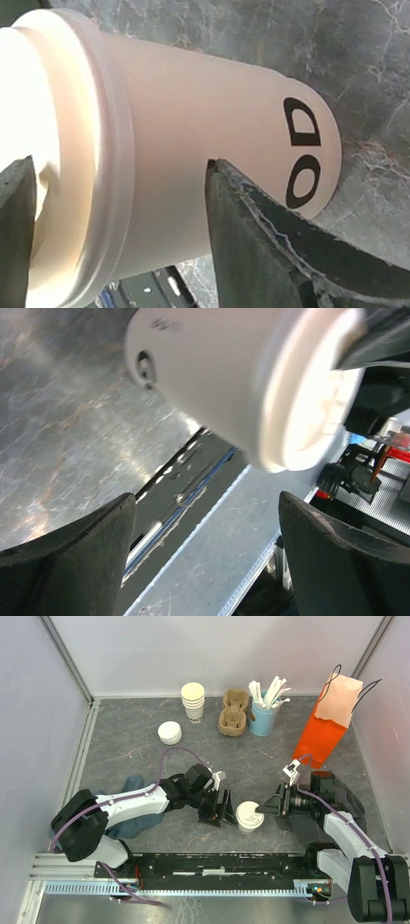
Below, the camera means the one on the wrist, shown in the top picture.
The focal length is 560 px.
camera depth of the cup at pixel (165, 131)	15.0 cm.
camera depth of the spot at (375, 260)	8.9 cm.
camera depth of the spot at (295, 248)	9.0 cm.
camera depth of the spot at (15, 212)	11.3 cm.
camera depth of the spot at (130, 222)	14.3 cm.
